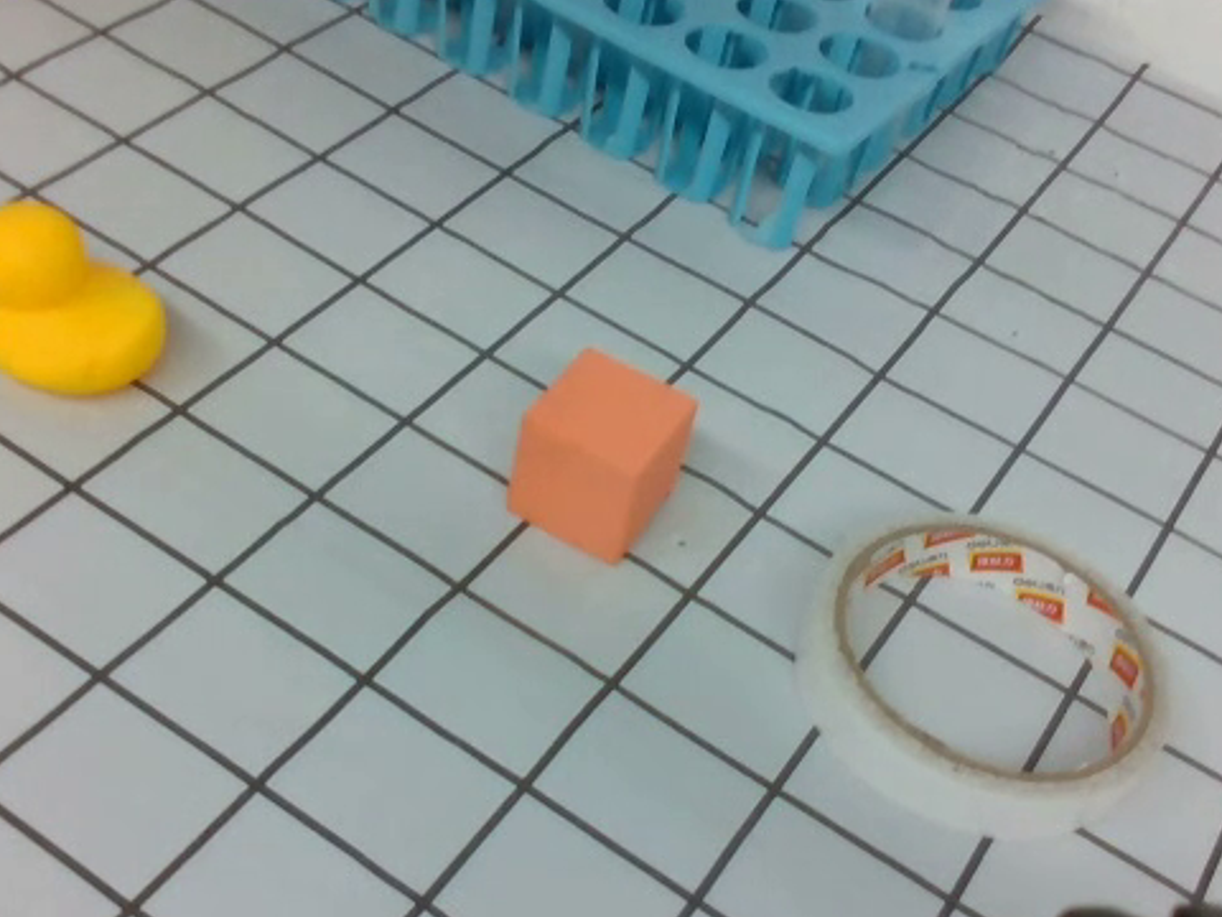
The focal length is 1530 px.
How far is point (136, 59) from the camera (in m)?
0.54
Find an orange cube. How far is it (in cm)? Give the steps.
Location: (607, 434)
Endpoints: (559, 536), (638, 370)
Apparent size = sqrt((638 - 559)^2 + (536 - 370)^2) = 184 px
True size: about 5.0 cm
Distance = focal length * true size / apparent size = 1530 * 5.0 / 184 = 41.6 cm
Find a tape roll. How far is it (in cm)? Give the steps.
Location: (884, 750)
Endpoints: (812, 606), (1157, 750)
Apparent size = sqrt((1157 - 812)^2 + (750 - 606)^2) = 374 px
True size: about 9.3 cm
Distance = focal length * true size / apparent size = 1530 * 9.3 / 374 = 38.0 cm
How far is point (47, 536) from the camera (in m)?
0.40
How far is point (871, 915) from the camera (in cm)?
36.7
